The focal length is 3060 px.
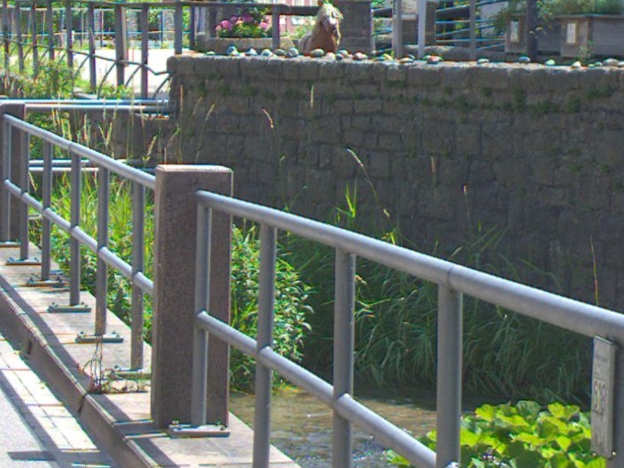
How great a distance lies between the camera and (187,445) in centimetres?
1259

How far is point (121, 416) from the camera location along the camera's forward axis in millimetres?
13899

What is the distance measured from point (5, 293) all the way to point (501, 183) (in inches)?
138

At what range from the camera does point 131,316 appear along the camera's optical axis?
1683cm

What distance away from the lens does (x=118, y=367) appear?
1467 cm

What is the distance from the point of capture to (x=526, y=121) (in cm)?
2072

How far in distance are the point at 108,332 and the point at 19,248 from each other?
617 centimetres

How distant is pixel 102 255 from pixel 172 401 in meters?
5.88

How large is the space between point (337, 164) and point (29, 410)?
837 centimetres

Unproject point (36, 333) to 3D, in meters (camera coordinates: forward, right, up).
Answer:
(18.54, -1.68, -0.60)

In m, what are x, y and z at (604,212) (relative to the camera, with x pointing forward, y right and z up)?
(20.09, 1.91, 0.14)

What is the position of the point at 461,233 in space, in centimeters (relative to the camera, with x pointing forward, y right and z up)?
(2135, 103, 1)

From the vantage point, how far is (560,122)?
20.5 m

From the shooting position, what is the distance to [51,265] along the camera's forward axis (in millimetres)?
21623

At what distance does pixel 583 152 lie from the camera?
20312mm

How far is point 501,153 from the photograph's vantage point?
21.0 meters

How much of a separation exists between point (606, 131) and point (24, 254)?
4.85 m

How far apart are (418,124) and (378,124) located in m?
0.54
